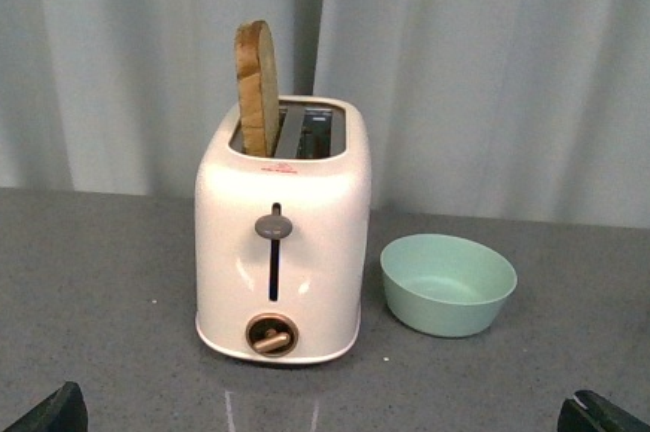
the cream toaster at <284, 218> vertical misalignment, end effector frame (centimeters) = down 8.7
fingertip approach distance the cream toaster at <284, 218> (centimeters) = 27.6
